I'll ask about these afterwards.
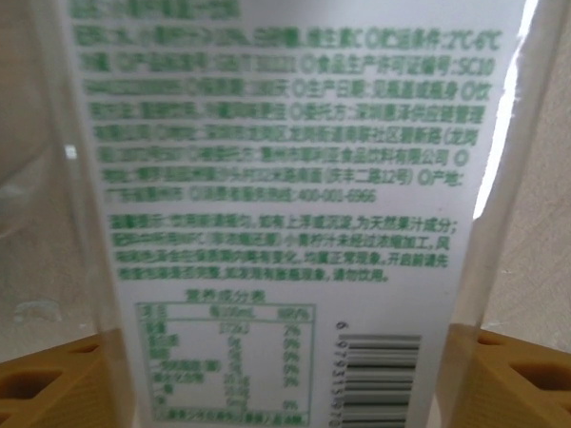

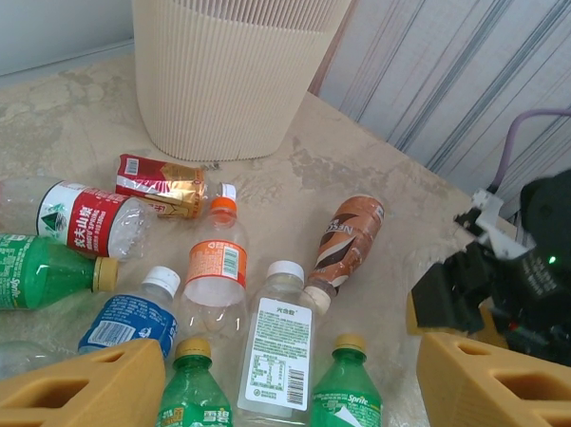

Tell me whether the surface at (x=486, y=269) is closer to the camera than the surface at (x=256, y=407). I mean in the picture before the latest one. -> no
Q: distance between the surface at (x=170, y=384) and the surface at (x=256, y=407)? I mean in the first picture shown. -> approximately 15 millimeters
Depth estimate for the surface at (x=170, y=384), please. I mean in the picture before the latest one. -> approximately 63 millimeters
